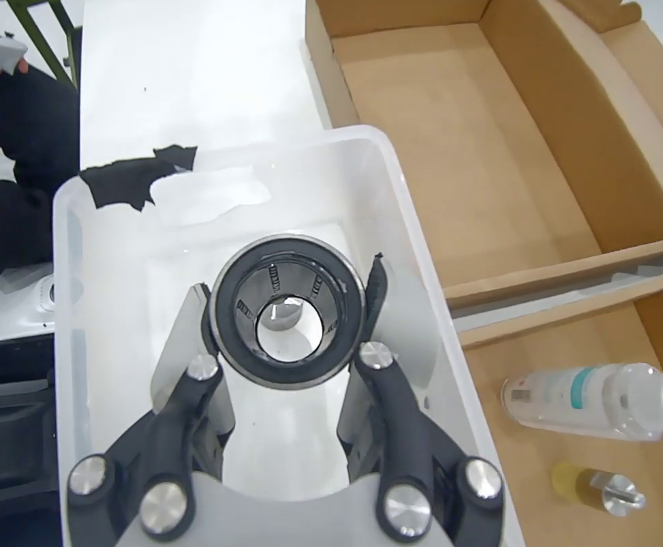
Depth to point (468, 306), please. Use cm. -> 23
the depth at the spray bottle seen at (597, 399), in cm? -> 17
How much further away from here is point (186, 196) than point (467, 507), in cm? -> 14
